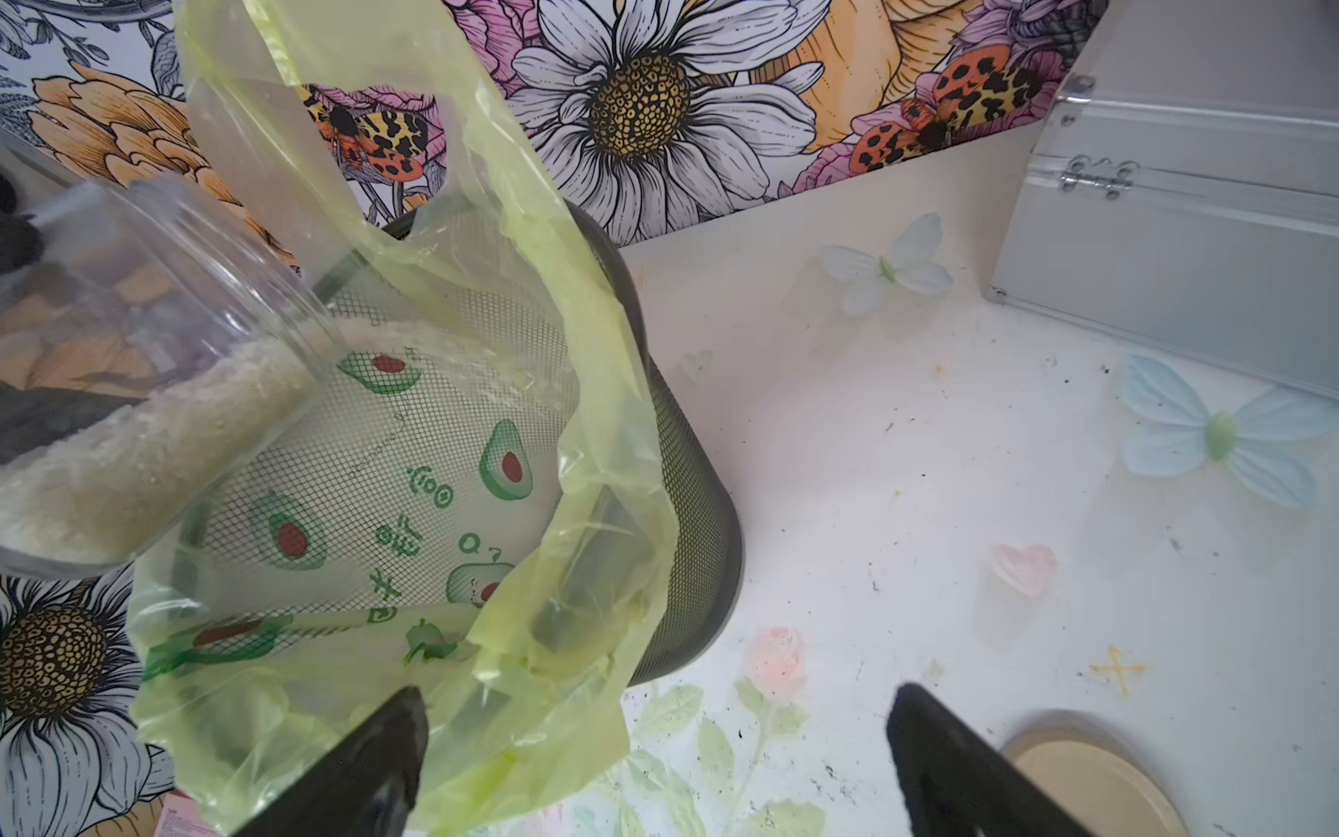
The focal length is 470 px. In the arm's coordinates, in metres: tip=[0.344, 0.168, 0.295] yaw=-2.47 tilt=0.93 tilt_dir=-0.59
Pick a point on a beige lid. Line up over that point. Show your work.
Beige lid: pixel (1093, 782)
Spot straight below the gripper: (811, 670)
Gap right in the image ≈ 0.148 m
Gap up in the image ≈ -0.050 m
Image right, in the arm's axes = (cos(yaw), sin(yaw)) = (cos(-2.47), sin(-2.47)) = (-0.783, -0.622)
Image up, in the arm's axes = (-sin(yaw), cos(yaw)) = (0.622, -0.783)
Move = gap right × image right + gap up × image up = 0.148 × (-0.783, -0.622) + (-0.050) × (0.622, -0.783) = (-0.147, -0.053) m
Target = tip + move = (0.344, 0.168) + (-0.147, -0.053) = (0.197, 0.115) m
Distance to move = √((-0.147)² + (-0.053)²) = 0.156 m
Lined up already (within 0.02 m)? 0.156 ≥ 0.02, so no
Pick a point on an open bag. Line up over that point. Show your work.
Open bag: pixel (579, 448)
Spot straight below the gripper: (811, 670)
Gap right in the image ≈ -0.032 m
Gap up in the image ≈ 0.063 m
Image right, in the arm's axes = (cos(yaw), sin(yaw)) = (cos(-2.47), sin(-2.47)) = (-0.783, -0.622)
Image up, in the arm's axes = (-sin(yaw), cos(yaw)) = (0.622, -0.783)
Move = gap right × image right + gap up × image up = -0.032 × (-0.783, -0.622) + 0.063 × (0.622, -0.783) = (0.064, -0.029) m
Target = tip + move = (0.344, 0.168) + (0.064, -0.029) = (0.408, 0.139) m
Distance to move = √(0.064² + (-0.029)²) = 0.070 m
Lined up already (within 0.02 m)? 0.070 ≥ 0.02, so no
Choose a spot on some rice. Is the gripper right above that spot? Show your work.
Rice: pixel (123, 464)
Spot straight below the gripper: (811, 670)
Gap right in the image ≈ -0.172 m
Gap up in the image ≈ 0.060 m
Image right, in the arm's axes = (cos(yaw), sin(yaw)) = (cos(-2.47), sin(-2.47)) = (-0.783, -0.622)
Image up, in the arm's axes = (-sin(yaw), cos(yaw)) = (0.622, -0.783)
Move = gap right × image right + gap up × image up = -0.172 × (-0.783, -0.622) + 0.060 × (0.622, -0.783) = (0.172, 0.060) m
Target = tip + move = (0.344, 0.168) + (0.172, 0.060) = (0.516, 0.228) m
Distance to move = √(0.172² + 0.060²) = 0.182 m
Lined up (within 0.02 m)? 0.182 ≥ 0.02, so no
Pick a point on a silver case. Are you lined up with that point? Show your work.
Silver case: pixel (1173, 238)
Spot straight below the gripper: (811, 670)
Gap right in the image ≈ 0.234 m
Gap up in the image ≈ 0.215 m
Image right, in the arm's axes = (cos(yaw), sin(yaw)) = (cos(-2.47), sin(-2.47)) = (-0.783, -0.622)
Image up, in the arm's axes = (-sin(yaw), cos(yaw)) = (0.622, -0.783)
Move = gap right × image right + gap up × image up = 0.234 × (-0.783, -0.622) + 0.215 × (0.622, -0.783) = (-0.049, -0.314) m
Target = tip + move = (0.344, 0.168) + (-0.049, -0.314) = (0.295, -0.146) m
Distance to move = √((-0.049)² + (-0.314)²) = 0.318 m
Lined up (within 0.02 m)? 0.318 ≥ 0.02, so no
